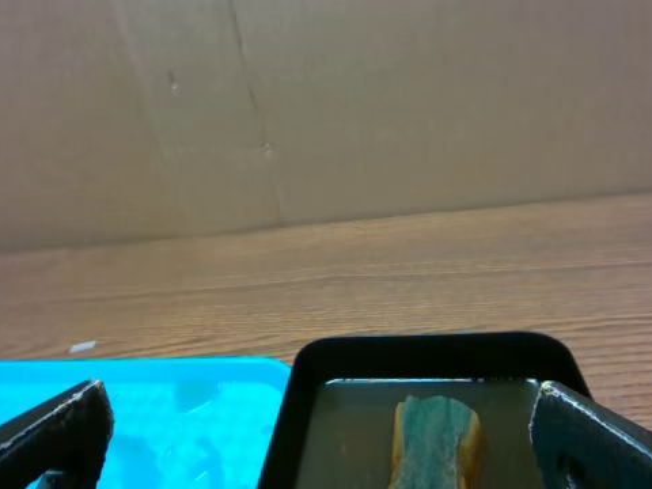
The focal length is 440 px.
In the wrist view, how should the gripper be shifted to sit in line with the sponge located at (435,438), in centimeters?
right by 6.7, down by 14.1
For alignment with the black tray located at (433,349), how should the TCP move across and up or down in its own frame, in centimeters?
right by 8.3, down by 13.5
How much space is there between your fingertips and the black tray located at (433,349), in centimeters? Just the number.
24.7
